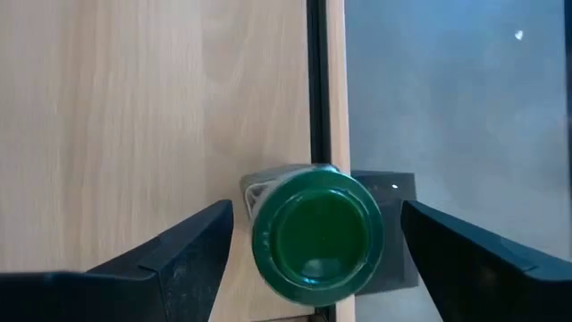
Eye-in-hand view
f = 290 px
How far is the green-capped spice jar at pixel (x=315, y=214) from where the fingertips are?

Looks like 1.9 cm.

